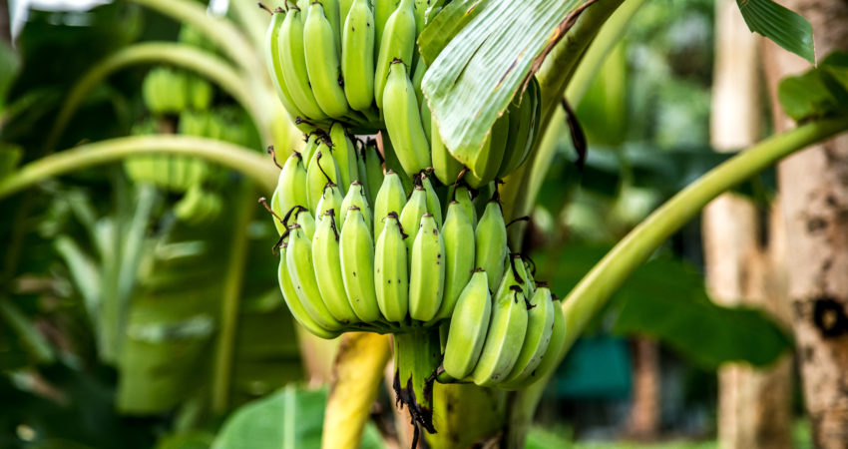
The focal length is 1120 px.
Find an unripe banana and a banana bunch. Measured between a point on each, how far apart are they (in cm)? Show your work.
Unripe banana: pixel (456, 256), depth ≈ 119.4 cm
Banana bunch: pixel (408, 264), depth ≈ 120.0 cm
Offset across the image ≈ 5.2 cm
Depth offset = 120.0 - 119.4 = 0.6 cm
Distance = √(offset across the image² + depth offset²) = √(5.2² + 0.6²) = 5.2 cm
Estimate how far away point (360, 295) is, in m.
1.200
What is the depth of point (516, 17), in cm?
116.7
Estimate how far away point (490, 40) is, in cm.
116.2
